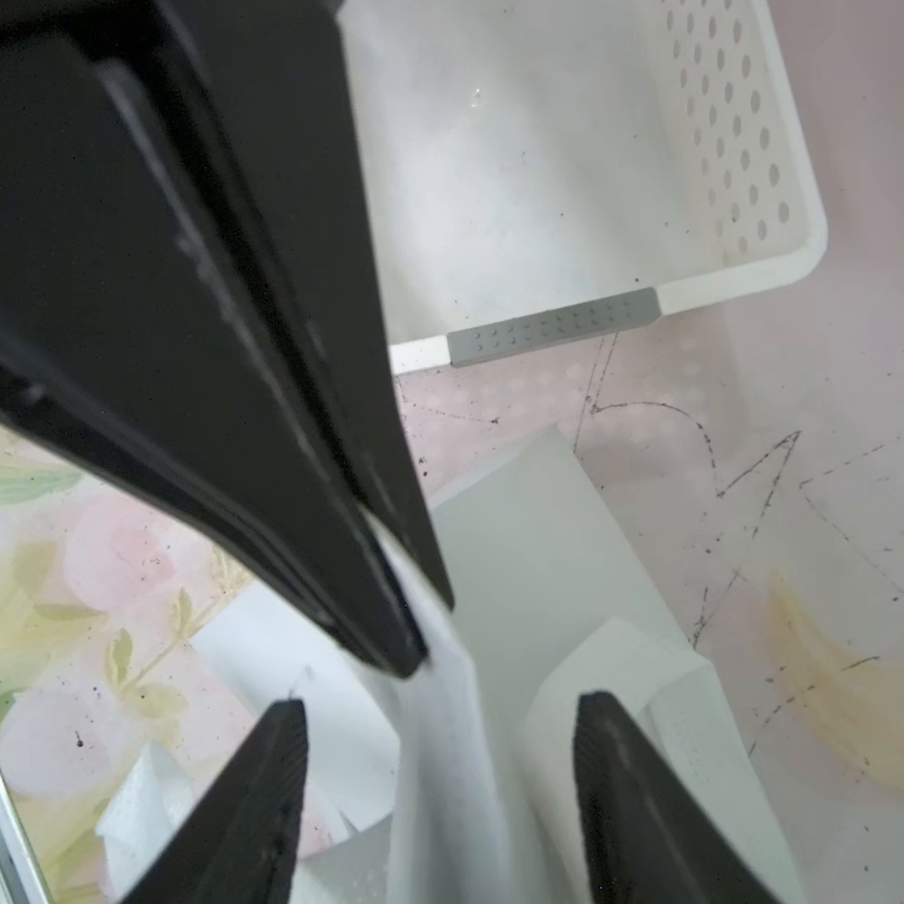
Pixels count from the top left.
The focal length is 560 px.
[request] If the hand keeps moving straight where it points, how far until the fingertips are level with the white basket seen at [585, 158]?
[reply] approximately 263 mm
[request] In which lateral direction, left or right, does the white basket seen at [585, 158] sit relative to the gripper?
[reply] right
